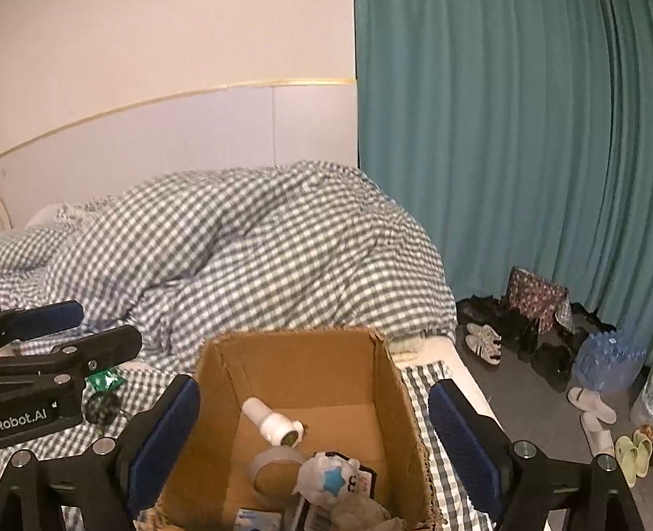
**Question:** From the camera's point of view, is the point at <74, 257> or the cardboard box at <390, 385> farther away?
**Answer:** point at <74, 257>

**Question:** From the camera's point of view, is the point at <482, 349> or the point at <387, 433> farther away?
**Answer:** point at <482, 349>

**Question:** From the camera's point of view, is the point at <214, 431> or the point at <129, 268> farther away?
**Answer:** point at <129, 268>

**Question:** i need the depth for the point at <267, 292>
In cm, please. No need to be exact.
**Answer:** 50

**Question:** Work out how far the point at <267, 292> is from the cardboard box at <390, 385>. In cm, please. No need to be exact.
**Answer:** 25

**Question:** How far off is the point at <387, 433> from the point at <482, 349>? In cm, please. No need to be exact.
**Answer:** 122

**Question:** How long would a straight line from the point at <129, 268> to the point at <299, 215> be? In cm, please. No need to be exact.
**Answer:** 32

